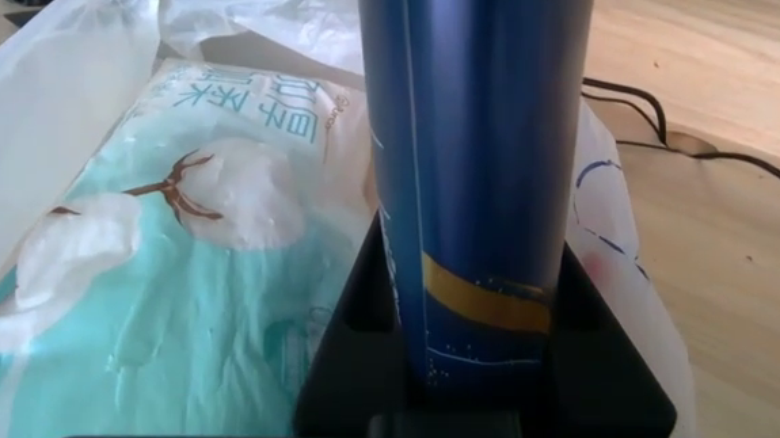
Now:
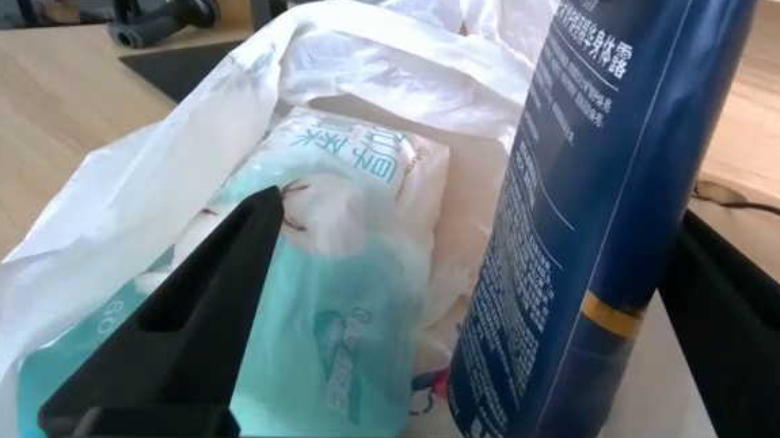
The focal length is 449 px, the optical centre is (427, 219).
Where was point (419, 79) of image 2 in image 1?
[335, 11]
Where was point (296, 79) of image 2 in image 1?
[178, 10]
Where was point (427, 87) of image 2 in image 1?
[346, 22]
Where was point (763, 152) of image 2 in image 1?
[734, 98]
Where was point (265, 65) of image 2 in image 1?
out of view
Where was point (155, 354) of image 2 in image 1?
on the gripper
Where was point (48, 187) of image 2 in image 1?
out of view
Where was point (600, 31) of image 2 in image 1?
out of view
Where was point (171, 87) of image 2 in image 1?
hidden
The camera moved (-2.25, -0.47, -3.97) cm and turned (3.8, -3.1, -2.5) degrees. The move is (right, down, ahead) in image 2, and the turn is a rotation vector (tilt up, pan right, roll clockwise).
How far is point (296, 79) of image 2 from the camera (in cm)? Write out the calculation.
In image 1: (178, 10)
Lens distortion: small
Corrected for the turn = (178, 10) rotated by (-3.8, 3.1, 2.5) degrees = (223, 41)
Disparity in x = 223 - 296 = -73 px
Pixels from centre = 223 - 427 = -204 px
Depth = (focal length × move right - pixels from centre × move ahead) / disparity = (449 × (-2.25) - (-204) × (-3.97)) / (-73) = (-1010.25 - 809.88) / (-73) = -1820.13 / (-73) = 24.9 cm
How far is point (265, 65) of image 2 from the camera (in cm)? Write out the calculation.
In image 1: out of view, so can't triangulate
Depth by eye ≈ 24.9 cm
